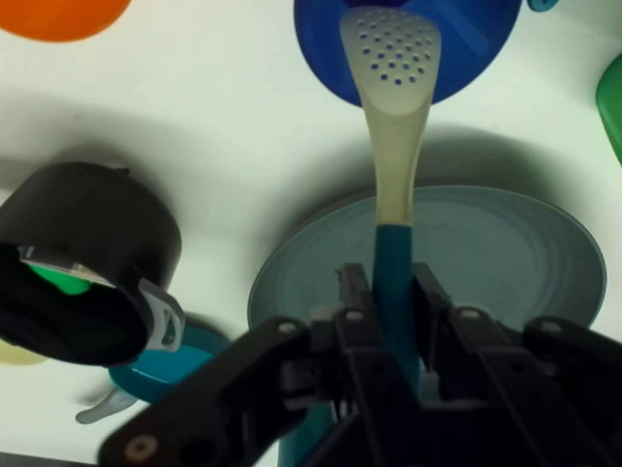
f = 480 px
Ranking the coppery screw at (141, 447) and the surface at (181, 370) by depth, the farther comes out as the surface at (181, 370).
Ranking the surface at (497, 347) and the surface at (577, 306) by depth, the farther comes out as the surface at (577, 306).
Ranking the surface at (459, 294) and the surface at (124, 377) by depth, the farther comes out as the surface at (124, 377).
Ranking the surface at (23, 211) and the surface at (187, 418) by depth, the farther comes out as the surface at (23, 211).
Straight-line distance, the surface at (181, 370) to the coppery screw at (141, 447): 40cm.
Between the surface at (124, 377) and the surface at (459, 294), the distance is 31cm.
